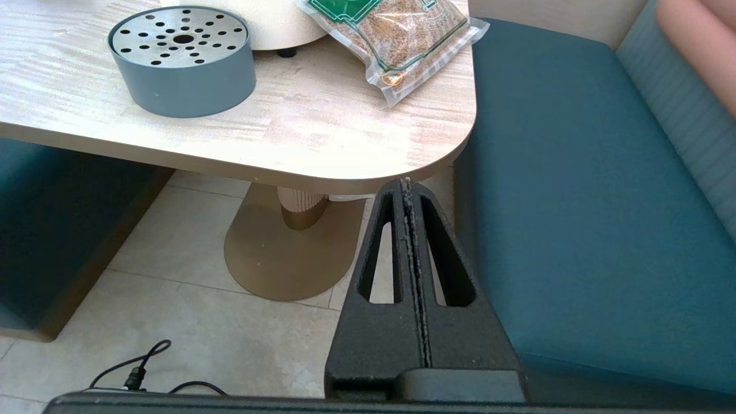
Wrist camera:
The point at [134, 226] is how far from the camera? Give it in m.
Its depth is about 1.068 m.

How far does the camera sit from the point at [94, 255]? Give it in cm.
91.5 cm from the camera.

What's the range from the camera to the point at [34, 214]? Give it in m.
It's roughly 0.712 m from the lens.

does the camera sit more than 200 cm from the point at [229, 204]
No.

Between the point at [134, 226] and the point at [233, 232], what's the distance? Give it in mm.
About 282 mm, straight-line.

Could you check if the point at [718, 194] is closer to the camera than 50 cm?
No.

